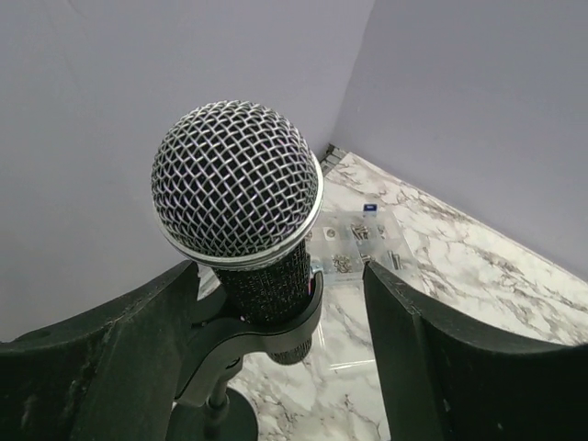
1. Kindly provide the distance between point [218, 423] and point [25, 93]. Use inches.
12.7 inches.
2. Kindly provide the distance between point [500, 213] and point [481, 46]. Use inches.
13.1 inches.
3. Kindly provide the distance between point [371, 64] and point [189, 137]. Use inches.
27.9 inches.
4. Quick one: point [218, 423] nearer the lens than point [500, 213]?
Yes.
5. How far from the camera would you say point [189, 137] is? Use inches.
3.7 inches.
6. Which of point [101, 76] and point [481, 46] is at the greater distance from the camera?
Point [481, 46].
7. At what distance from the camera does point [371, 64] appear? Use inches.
28.1 inches.
